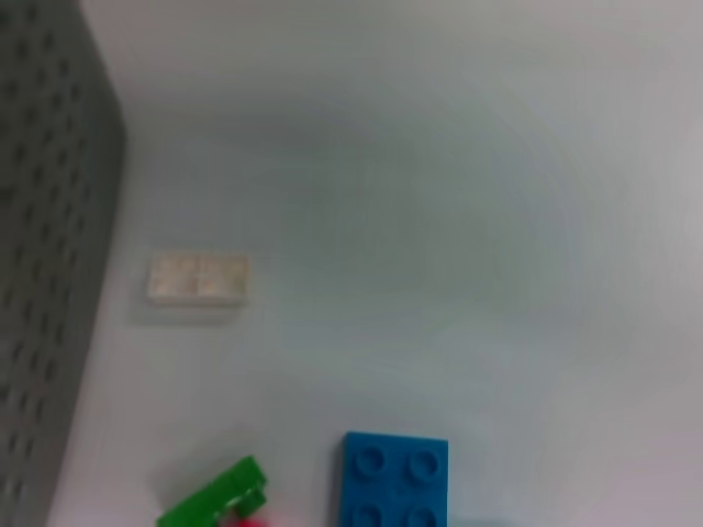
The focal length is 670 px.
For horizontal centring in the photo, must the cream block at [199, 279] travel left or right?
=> right
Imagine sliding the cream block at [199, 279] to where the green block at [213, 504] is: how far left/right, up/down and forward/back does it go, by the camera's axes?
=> right: 1.0 cm / down: 6.3 cm / back: 2.5 cm
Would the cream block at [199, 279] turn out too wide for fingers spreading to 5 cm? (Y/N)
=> N
